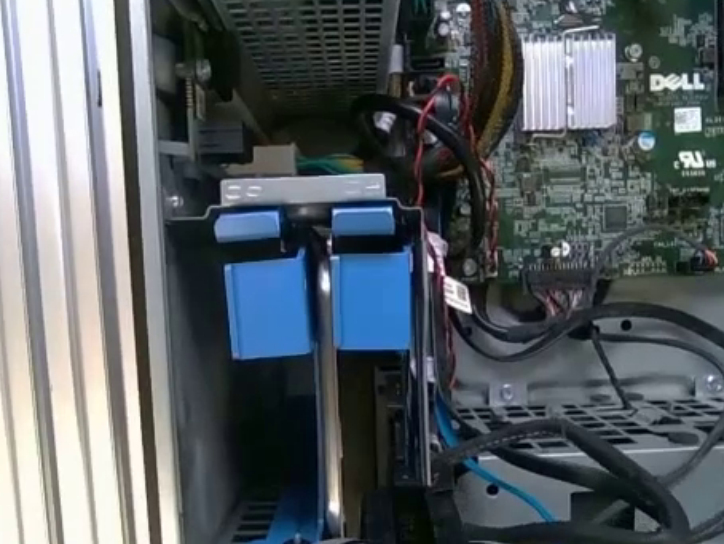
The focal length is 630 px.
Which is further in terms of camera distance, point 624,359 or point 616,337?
point 624,359

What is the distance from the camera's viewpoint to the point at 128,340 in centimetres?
32.8

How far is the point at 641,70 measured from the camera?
311mm

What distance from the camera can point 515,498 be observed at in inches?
8.45

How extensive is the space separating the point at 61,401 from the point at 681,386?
0.32m

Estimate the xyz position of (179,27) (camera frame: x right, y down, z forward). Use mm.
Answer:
(-52, -70, 185)

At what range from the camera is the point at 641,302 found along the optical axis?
1.054 ft

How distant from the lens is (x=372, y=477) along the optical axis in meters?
0.18

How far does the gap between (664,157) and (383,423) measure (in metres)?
0.22

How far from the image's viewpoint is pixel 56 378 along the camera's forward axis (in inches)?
12.80

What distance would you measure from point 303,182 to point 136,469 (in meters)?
0.23

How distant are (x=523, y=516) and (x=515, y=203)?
0.497ft

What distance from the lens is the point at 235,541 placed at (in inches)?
8.16

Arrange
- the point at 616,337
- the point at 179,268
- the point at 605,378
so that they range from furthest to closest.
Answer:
the point at 605,378, the point at 616,337, the point at 179,268

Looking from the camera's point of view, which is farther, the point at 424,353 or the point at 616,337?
the point at 616,337

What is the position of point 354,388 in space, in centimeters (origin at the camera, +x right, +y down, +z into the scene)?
(-0.2, 3.3, 17.7)

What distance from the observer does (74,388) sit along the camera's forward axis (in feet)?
1.07

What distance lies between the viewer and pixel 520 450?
22.3cm

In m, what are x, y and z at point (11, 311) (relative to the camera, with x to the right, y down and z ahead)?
(-0.182, 0.021, 0.325)

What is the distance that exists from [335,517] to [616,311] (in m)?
0.19

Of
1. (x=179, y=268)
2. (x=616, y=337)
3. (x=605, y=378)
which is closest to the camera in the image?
(x=179, y=268)

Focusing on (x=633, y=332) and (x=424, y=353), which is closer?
(x=424, y=353)

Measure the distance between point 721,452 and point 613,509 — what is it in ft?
0.16
